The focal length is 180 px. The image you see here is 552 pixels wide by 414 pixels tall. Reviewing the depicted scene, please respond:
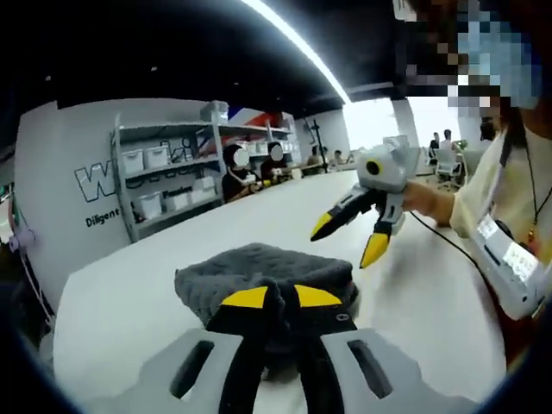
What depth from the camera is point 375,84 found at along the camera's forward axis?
411.9 cm

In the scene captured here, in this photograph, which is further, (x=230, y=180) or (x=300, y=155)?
(x=300, y=155)

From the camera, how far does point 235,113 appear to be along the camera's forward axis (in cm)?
391.3

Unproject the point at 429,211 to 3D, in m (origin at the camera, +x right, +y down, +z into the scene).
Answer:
(0.303, 0.009, 0.276)

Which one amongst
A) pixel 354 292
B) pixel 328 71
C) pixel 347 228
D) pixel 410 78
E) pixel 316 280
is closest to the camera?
pixel 316 280

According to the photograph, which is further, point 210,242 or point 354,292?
point 210,242

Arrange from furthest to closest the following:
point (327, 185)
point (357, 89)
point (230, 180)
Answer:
point (357, 89) → point (230, 180) → point (327, 185)

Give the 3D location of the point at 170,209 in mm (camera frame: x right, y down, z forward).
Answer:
(-1464, 23, 2146)

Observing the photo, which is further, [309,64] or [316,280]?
[309,64]

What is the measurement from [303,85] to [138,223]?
456.6 centimetres

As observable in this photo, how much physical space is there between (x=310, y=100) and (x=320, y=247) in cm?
589.0

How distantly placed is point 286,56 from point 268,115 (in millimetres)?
2678

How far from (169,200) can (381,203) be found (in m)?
2.443

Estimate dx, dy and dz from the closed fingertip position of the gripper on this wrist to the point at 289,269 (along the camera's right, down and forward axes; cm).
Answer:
(1.6, 3.2, 10.8)

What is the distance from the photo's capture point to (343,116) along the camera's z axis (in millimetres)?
5612

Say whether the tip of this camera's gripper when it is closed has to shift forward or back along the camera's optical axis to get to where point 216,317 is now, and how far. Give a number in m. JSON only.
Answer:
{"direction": "back", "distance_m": 0.049}

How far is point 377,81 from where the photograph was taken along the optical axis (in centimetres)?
392.3

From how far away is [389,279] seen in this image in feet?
0.759

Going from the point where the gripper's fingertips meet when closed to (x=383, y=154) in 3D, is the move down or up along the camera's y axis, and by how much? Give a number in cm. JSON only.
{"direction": "up", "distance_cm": 12.9}

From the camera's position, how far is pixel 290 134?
526.4 cm

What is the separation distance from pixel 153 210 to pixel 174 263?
190.0 centimetres

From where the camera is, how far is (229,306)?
0.086m

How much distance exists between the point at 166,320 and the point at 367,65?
5.094 meters

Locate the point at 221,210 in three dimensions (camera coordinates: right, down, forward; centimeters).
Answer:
(-36.9, 1.6, 112.2)

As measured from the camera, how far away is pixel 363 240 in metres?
0.382

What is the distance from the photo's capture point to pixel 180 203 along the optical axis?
2.138 meters

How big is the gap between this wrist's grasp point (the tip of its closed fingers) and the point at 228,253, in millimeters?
156
